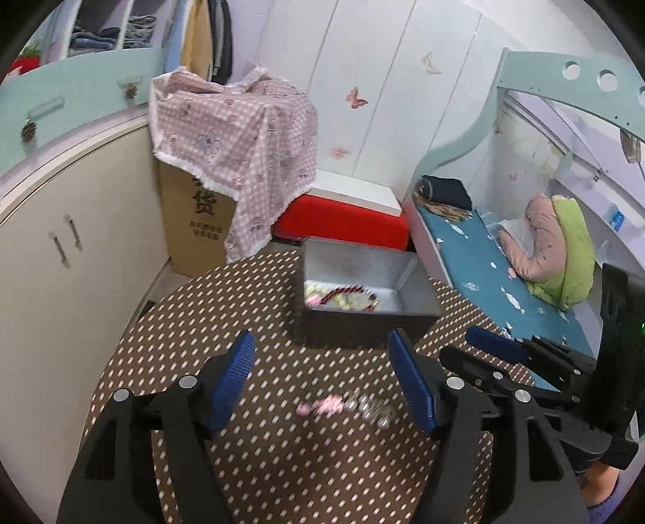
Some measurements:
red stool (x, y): [343, 222]
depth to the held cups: not found
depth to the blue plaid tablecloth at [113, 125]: no blue plaid tablecloth in view
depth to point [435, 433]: 6 cm
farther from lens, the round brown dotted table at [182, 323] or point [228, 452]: the round brown dotted table at [182, 323]
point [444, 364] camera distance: 16 cm
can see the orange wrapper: no
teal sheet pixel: [484, 274]
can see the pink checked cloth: yes
